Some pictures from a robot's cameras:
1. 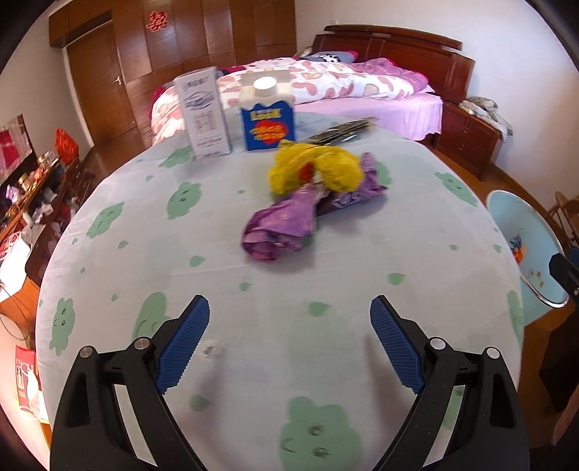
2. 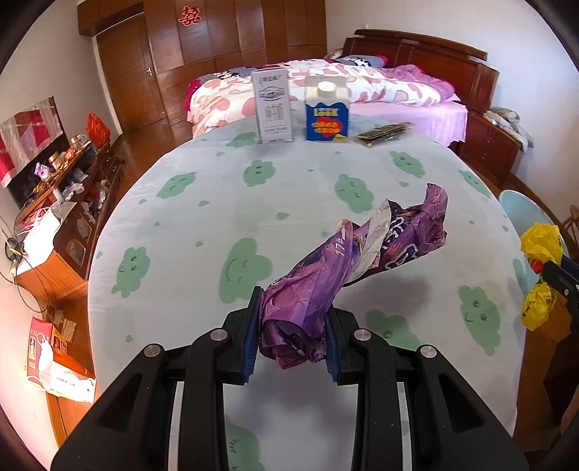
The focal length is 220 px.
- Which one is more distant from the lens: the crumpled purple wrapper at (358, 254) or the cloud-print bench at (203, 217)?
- The cloud-print bench is the more distant one.
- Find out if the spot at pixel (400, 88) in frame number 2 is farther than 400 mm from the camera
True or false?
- true
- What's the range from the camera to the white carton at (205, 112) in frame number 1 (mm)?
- Close to 245 mm.
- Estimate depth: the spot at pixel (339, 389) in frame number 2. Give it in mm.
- It's 117 mm away.
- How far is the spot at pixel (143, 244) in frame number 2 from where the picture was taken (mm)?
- I'd estimate 217 mm.
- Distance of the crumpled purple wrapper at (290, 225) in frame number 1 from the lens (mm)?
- Its depth is about 158 mm.
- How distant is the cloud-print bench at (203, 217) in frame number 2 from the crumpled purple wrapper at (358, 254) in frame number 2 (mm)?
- My estimate is 189 mm.
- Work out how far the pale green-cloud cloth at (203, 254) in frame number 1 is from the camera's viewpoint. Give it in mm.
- Maybe 181 mm.
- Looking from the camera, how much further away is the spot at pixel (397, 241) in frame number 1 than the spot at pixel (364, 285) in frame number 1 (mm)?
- Looks like 23 mm.
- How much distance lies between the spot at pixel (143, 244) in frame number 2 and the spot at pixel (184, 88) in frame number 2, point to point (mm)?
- roughly 3294 mm
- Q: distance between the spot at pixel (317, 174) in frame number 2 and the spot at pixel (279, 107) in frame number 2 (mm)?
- Around 137 mm, point to point.
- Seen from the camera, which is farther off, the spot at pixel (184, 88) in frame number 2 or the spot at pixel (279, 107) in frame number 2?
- That's the spot at pixel (184, 88) in frame number 2.
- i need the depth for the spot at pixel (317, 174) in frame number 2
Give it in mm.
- That's 283 mm.
